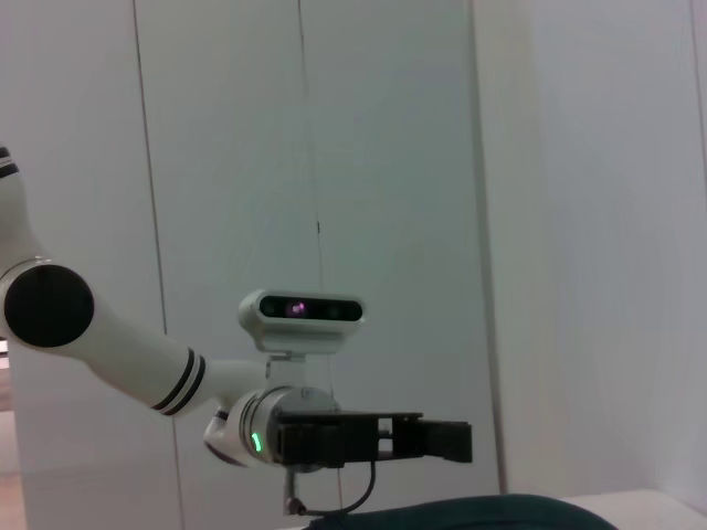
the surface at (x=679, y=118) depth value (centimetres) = 72
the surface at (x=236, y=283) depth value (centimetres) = 158
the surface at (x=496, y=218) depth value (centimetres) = 148
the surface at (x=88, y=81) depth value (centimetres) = 156
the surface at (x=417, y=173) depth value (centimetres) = 156
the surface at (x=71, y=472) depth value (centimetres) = 159
